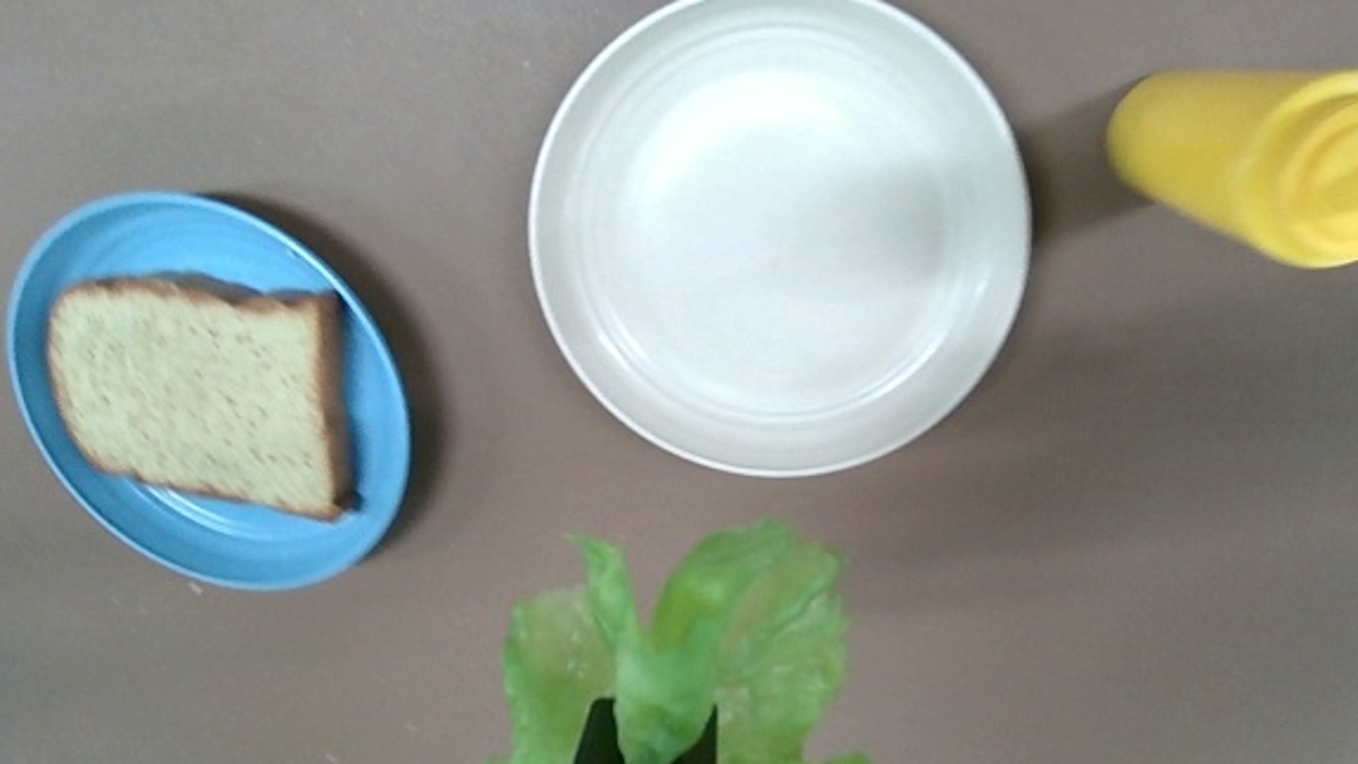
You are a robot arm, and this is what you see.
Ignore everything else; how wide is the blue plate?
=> roughly 0.20 meters
